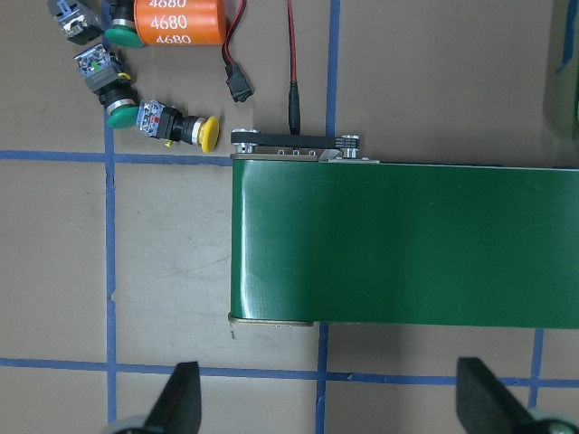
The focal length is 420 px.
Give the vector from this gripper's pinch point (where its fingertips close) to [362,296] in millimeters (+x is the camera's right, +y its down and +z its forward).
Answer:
(53, 15, 232)

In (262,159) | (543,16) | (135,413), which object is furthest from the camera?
(135,413)

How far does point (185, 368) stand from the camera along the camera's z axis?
141mm

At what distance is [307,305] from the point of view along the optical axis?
39.3 cm

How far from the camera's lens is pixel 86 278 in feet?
1.54

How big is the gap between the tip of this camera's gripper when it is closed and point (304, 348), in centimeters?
32.5

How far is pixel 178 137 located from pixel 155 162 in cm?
4.5

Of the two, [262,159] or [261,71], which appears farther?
[261,71]

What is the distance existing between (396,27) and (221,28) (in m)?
0.18

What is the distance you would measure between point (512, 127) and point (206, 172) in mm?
330

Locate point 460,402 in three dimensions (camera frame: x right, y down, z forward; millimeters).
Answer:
(57, 62, 141)

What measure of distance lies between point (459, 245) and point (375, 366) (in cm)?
17.6

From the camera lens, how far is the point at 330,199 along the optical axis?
38.5 cm

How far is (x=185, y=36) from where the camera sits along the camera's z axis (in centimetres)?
40.8

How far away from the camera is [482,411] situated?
0.12 meters

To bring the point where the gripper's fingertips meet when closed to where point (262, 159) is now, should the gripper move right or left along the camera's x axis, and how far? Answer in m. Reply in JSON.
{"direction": "left", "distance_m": 0.039}

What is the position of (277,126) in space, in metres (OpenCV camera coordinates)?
(-0.016, -0.099, 0.448)

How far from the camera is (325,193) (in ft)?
1.26

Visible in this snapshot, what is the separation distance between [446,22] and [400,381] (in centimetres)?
39.2

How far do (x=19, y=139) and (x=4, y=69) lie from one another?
0.08 m

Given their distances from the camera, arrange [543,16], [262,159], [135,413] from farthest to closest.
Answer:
[135,413], [543,16], [262,159]

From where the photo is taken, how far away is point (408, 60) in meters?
0.44

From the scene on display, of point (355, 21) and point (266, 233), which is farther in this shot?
point (355, 21)

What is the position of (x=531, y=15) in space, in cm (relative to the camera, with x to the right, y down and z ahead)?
(24.8, -21.0, 43.2)

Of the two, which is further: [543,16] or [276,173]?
[543,16]

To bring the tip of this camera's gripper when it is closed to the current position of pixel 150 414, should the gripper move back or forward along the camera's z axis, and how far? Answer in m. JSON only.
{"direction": "back", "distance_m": 0.047}

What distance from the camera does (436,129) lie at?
17.52 inches
